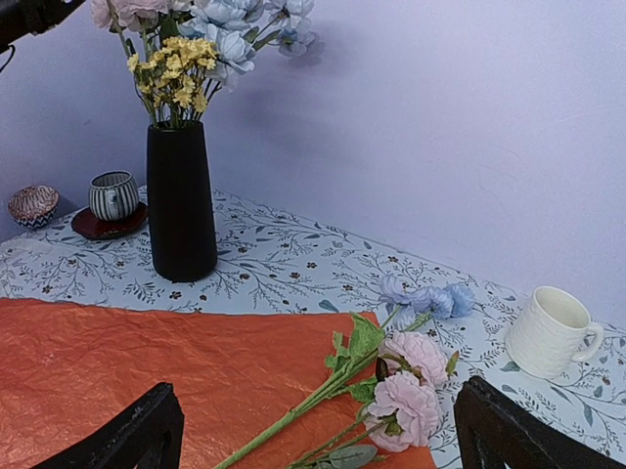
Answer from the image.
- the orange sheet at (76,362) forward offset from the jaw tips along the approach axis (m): 0.134
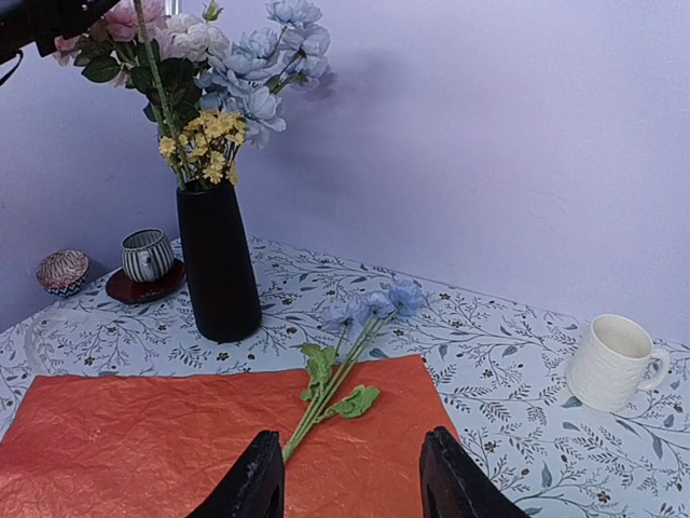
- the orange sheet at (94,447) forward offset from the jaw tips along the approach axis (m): 0.122
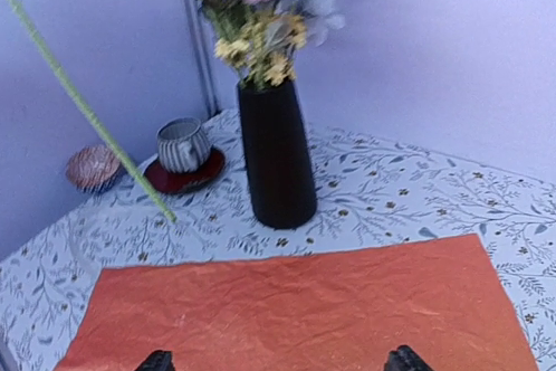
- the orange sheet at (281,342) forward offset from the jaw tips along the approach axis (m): 0.214
